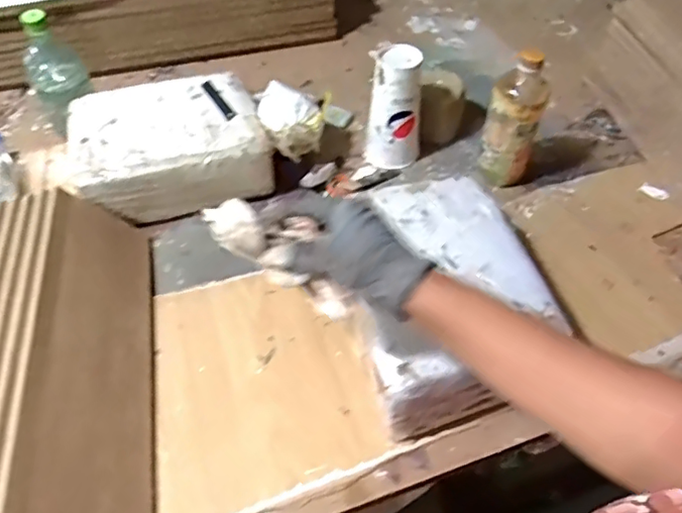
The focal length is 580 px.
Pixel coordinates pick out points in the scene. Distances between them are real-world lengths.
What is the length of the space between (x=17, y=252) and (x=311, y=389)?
35.7 cm

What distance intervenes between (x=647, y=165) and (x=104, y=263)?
78.9 cm

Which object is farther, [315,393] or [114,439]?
[315,393]

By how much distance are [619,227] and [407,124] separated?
336mm

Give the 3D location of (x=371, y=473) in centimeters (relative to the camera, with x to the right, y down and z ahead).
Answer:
(3.0, 21.4, 56.8)

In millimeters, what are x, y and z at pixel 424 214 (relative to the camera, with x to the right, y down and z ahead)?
(99, -50, 686)

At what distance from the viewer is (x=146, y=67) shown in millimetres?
1084

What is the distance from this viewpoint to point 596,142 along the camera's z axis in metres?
0.94

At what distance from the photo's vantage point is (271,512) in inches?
21.15

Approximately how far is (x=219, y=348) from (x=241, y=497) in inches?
7.21

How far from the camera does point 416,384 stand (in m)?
0.53

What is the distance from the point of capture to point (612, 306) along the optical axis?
0.73 meters

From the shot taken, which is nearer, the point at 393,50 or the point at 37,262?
the point at 37,262

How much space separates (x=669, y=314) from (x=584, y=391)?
1.398 feet

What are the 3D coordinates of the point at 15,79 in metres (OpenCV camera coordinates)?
(-0.544, -0.296, 0.962)

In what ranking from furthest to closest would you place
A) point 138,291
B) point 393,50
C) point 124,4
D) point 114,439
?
point 124,4 → point 393,50 → point 138,291 → point 114,439

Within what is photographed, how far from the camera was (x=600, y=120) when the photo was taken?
1.01m

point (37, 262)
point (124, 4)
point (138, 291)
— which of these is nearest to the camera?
point (37, 262)

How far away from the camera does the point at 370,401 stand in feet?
2.01

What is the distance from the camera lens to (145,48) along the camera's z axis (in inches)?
42.03

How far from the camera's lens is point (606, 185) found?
34.74 inches

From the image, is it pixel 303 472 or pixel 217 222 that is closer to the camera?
pixel 217 222

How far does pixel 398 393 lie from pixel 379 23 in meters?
0.89
